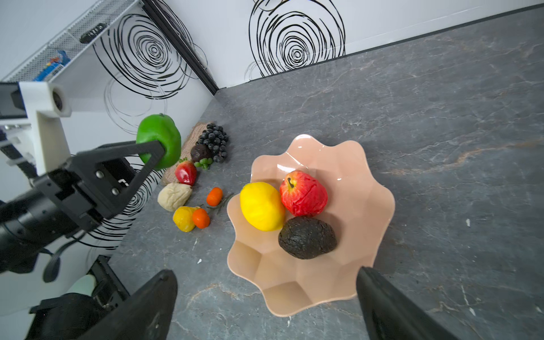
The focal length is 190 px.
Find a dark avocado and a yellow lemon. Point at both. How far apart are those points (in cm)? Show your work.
Dark avocado: at (306, 237), depth ≈ 25.5 cm
Yellow lemon: at (263, 209), depth ≈ 29.7 cm
Difference across the image ≈ 6.4 cm
Depth difference = 29.7 - 25.5 = 4.2 cm
Distance = sqrt(difference across the image^2 + depth difference^2) = sqrt(6.4^2 + 4.2^2) = 7.7 cm
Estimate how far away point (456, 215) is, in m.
0.24
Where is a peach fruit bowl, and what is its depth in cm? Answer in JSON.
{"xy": [297, 284], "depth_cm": 25.6}
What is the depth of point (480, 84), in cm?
30.4
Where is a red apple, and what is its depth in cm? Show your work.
Pixel: (305, 197)
Edges: (284, 178), (320, 212)
Span in the image = sqrt((320 - 284)^2 + (212 - 178)^2) = 50 px
Actual span ≈ 7.5 cm
Depth = focal length * actual span / span in the image = 190 * 7.5 / 50 = 28.5 cm
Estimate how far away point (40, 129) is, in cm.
18.1
